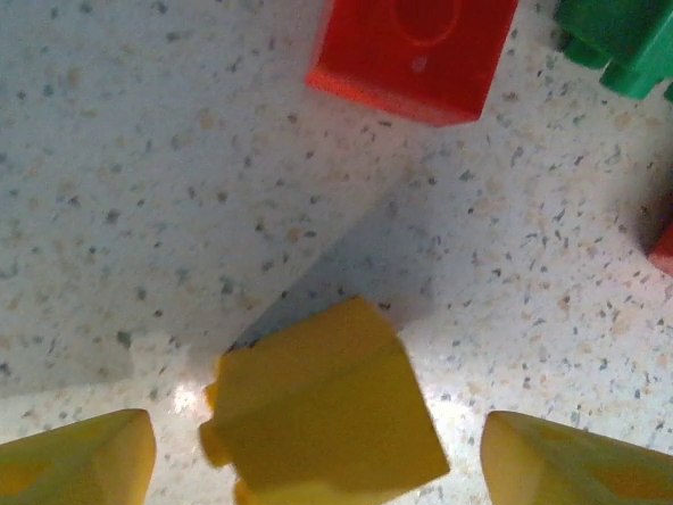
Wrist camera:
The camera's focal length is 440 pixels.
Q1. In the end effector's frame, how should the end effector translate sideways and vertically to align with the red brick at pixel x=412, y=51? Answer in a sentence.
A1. In the gripper frame, pointing the fingers straight at the red brick at pixel x=412, y=51 calls for a shift of 0.7 inches to the right and 2.8 inches up.

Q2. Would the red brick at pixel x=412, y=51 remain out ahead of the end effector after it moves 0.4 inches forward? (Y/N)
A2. Y

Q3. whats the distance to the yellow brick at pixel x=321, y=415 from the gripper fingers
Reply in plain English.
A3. Straight-line range from the fingertips to the yellow brick at pixel x=321, y=415: 0.4 inches.

